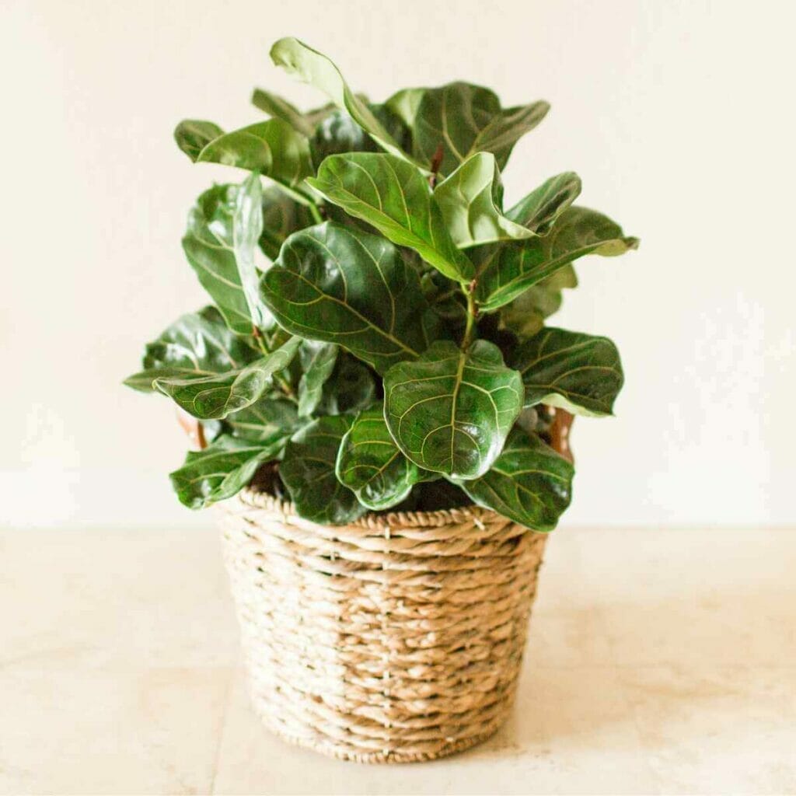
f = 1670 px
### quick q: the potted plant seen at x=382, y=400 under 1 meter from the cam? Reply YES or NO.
NO.

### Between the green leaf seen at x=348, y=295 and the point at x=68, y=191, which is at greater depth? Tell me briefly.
The point at x=68, y=191 is further away.

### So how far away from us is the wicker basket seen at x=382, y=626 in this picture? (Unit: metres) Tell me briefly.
I'd say 1.56 meters.

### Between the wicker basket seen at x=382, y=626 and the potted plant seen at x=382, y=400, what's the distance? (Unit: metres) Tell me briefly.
Approximately 0.21 meters.

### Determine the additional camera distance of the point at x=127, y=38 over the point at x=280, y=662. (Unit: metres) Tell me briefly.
Depth difference is 0.36 meters.

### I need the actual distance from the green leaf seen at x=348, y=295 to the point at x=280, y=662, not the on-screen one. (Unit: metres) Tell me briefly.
0.39 meters or so.

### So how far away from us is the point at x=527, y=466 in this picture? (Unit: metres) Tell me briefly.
1.52 meters from the camera.

